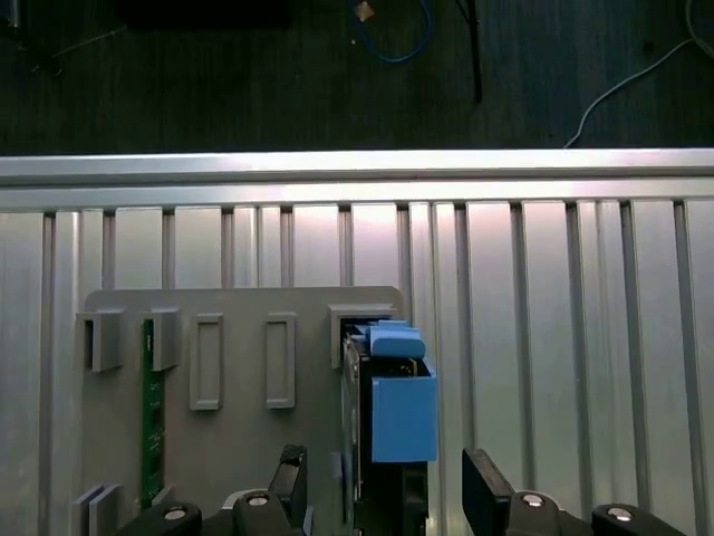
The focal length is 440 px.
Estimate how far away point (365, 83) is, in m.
1.130
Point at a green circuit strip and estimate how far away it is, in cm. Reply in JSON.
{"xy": [152, 380], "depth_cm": 26.4}
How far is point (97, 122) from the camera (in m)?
1.088
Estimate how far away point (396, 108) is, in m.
1.129
